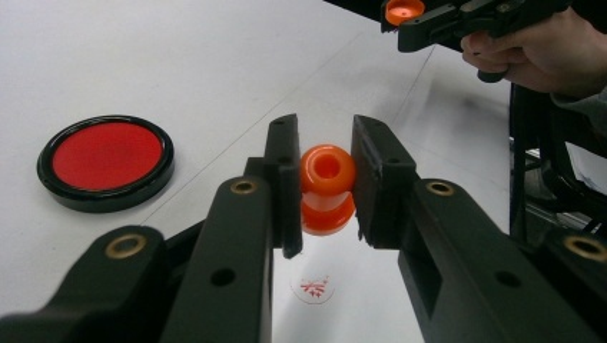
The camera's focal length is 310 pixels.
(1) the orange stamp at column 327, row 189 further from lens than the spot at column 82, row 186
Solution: No
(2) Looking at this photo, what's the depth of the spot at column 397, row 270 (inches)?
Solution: Depth: 7 in.
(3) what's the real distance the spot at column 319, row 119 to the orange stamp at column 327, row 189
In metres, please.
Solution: Roughly 0.18 m.
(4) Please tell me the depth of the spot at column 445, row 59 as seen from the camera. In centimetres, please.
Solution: Roughly 41 cm from the viewpoint.
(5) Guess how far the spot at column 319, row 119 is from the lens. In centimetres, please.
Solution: Looks like 26 cm.
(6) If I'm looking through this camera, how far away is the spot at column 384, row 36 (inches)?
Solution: Its depth is about 16 in.
